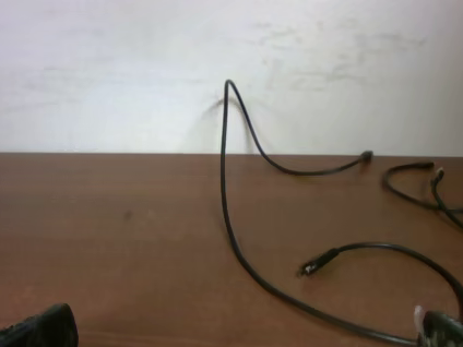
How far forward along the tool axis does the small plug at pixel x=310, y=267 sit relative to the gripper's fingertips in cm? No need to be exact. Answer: 22
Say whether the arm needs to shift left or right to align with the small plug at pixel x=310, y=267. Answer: right
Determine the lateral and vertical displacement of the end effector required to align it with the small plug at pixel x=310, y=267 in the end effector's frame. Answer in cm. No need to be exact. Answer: right: 6; down: 14
